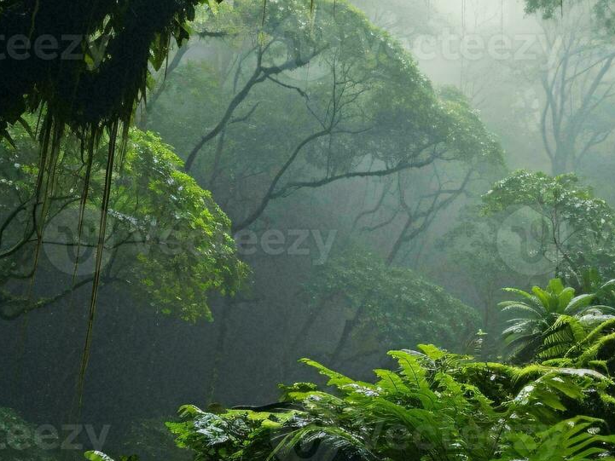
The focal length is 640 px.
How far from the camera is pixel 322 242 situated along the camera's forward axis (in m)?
26.7

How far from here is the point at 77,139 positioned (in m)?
3.38

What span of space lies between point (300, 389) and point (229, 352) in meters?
20.1

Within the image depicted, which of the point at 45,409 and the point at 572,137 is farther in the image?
the point at 572,137

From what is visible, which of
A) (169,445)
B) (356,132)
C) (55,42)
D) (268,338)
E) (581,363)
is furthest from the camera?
(268,338)

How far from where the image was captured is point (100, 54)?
3.15 m

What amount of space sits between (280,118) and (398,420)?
72.4ft

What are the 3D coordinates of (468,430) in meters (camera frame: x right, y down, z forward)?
(0.83, 1.02, 3.15)

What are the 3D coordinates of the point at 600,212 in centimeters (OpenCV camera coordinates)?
(767, -47, 1618)

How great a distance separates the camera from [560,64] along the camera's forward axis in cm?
3385

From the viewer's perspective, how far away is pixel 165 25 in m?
3.23

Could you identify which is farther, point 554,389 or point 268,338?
point 268,338

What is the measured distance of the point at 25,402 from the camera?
21.2 m

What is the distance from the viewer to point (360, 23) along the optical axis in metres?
19.2

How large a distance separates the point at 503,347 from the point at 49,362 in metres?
15.2

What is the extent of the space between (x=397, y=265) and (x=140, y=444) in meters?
15.9

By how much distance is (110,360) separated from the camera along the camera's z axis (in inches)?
875

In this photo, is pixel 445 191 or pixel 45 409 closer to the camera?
pixel 45 409

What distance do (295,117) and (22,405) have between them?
13.6 meters

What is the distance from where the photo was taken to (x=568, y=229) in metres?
17.7

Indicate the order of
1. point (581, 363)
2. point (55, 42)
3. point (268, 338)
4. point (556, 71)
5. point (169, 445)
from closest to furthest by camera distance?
point (55, 42)
point (581, 363)
point (169, 445)
point (268, 338)
point (556, 71)

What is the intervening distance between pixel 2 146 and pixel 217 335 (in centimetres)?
1438

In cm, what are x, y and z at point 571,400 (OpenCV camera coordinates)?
(153, 99, 353)
